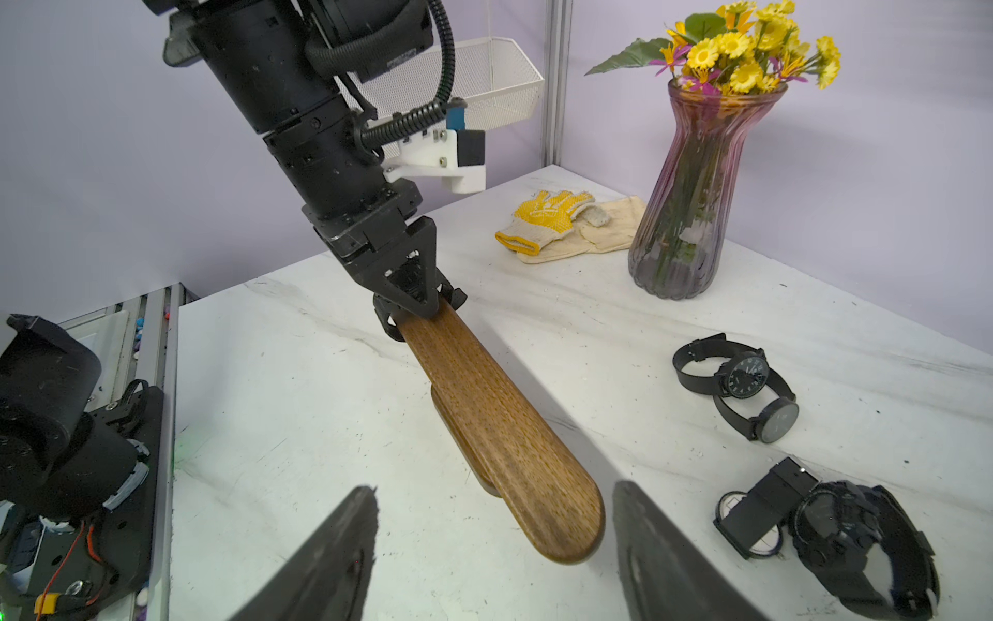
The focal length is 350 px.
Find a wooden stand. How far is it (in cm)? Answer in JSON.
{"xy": [518, 458], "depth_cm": 21.1}
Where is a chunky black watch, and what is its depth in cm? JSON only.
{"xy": [746, 373], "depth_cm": 30.4}
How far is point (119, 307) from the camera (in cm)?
49.8
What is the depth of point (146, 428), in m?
0.339
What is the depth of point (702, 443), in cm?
30.4
